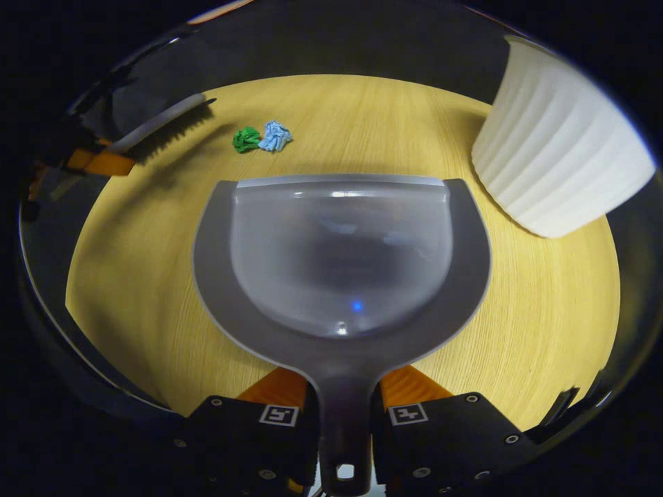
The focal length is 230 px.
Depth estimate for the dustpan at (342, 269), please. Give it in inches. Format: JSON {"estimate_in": 6.2}
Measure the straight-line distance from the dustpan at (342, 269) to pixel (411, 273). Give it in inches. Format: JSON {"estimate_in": 1.9}
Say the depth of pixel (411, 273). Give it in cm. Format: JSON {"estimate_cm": 15.0}
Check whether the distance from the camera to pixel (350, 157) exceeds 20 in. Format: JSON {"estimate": false}
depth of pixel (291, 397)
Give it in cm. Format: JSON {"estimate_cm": 7.9}
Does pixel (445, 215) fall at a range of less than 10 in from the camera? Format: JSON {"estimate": true}
